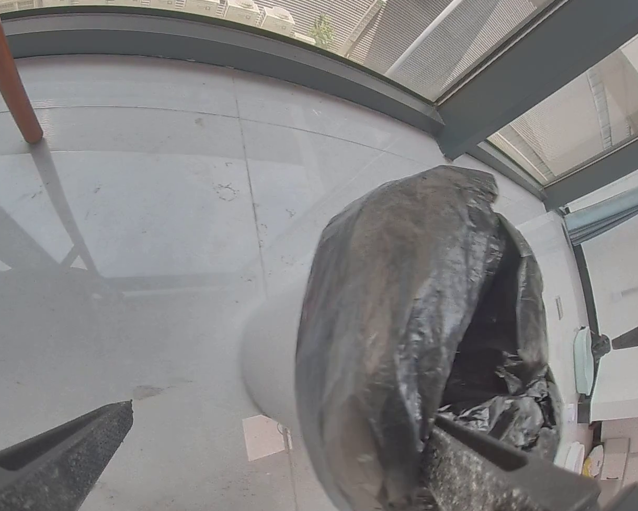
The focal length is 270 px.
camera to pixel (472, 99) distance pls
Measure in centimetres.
The camera is 70.9 centimetres from pixel (472, 99).
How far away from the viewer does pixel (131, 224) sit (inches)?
It's 10.8 inches away.
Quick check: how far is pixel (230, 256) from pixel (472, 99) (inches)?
That's roughly 32.2 inches.
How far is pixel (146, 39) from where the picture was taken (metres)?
0.332 metres, roughly.
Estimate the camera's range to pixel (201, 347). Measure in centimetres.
The camera is 27.7 centimetres from pixel (201, 347).
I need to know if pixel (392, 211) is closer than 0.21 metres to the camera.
yes
